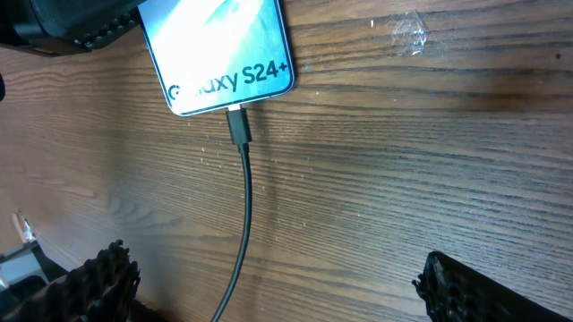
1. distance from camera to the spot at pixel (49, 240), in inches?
24.5 in.
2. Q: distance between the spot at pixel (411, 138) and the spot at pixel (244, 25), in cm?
10.5 cm.
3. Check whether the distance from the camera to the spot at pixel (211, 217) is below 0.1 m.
No.
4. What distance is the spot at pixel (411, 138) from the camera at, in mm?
142 mm.
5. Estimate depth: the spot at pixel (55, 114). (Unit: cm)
35.7 cm.
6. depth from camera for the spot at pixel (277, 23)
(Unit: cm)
15.0 cm.
